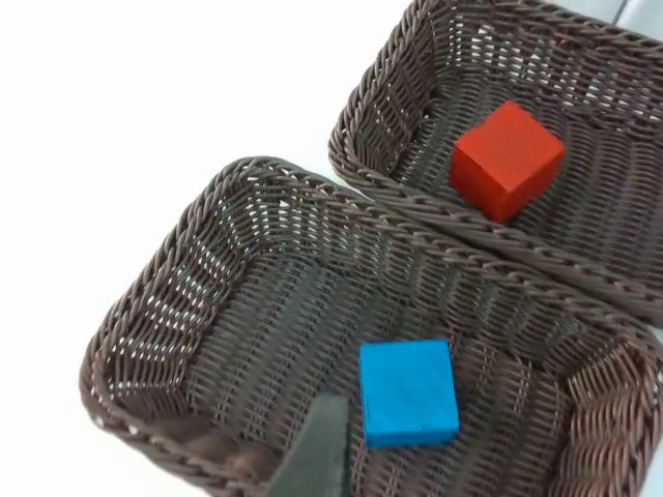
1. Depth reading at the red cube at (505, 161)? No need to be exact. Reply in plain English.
Roughly 39cm from the viewpoint.
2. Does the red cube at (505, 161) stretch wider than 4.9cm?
Yes
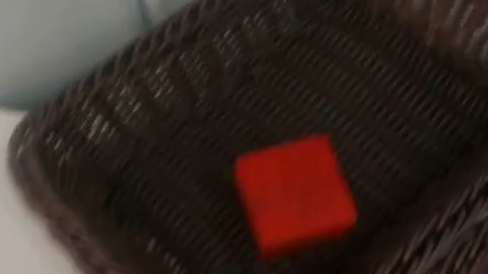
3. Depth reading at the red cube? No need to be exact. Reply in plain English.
Roughly 34cm from the viewpoint.
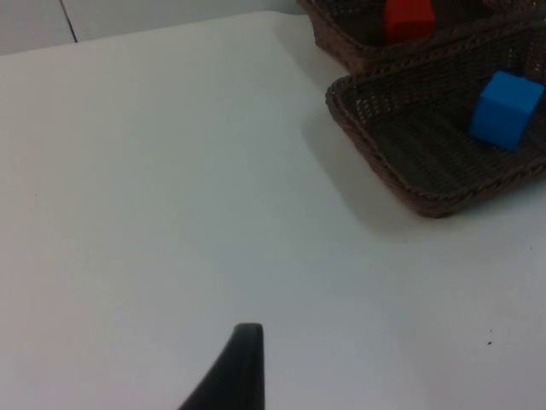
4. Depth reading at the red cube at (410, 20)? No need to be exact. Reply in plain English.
Roughly 59cm from the viewpoint.
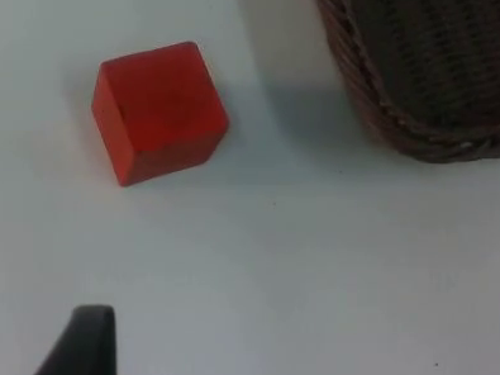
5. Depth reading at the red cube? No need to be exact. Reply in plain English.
Roughly 36cm from the viewpoint.
